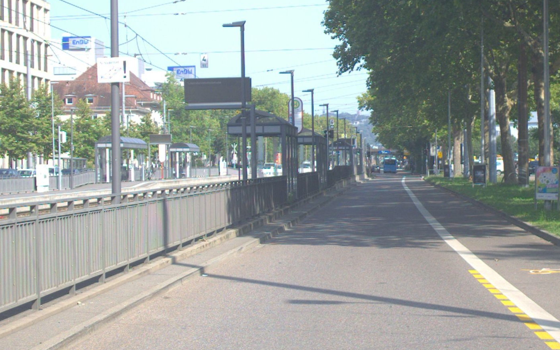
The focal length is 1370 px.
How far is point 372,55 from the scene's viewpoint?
2167 inches

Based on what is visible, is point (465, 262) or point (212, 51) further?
point (212, 51)

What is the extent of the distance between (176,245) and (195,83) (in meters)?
15.0

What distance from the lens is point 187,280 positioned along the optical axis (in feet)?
57.3

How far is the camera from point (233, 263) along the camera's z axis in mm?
21059

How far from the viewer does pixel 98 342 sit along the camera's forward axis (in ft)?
38.2

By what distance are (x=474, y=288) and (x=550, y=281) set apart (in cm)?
195

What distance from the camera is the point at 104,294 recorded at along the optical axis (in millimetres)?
14720

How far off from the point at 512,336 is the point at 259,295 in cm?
436

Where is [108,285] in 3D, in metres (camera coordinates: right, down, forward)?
(-1.93, 1.24, 15.46)

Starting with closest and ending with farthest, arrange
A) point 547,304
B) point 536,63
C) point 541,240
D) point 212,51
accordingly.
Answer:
point 547,304 → point 541,240 → point 212,51 → point 536,63

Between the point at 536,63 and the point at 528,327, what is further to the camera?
the point at 536,63

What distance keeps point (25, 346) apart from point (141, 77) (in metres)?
6.55

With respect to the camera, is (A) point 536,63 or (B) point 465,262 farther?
(A) point 536,63

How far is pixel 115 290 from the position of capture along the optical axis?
15.2 metres

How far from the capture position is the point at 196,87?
112ft

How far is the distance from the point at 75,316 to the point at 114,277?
7.75ft

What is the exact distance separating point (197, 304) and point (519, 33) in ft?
157

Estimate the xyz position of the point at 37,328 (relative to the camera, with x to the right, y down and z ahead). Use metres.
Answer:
(-2.04, 1.29, 11.60)

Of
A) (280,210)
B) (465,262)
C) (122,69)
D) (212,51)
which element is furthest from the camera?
(212,51)

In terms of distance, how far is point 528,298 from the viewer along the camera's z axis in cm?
1624

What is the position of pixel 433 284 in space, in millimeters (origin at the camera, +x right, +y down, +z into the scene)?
(2051, 1461, 18300)

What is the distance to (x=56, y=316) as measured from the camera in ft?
41.5
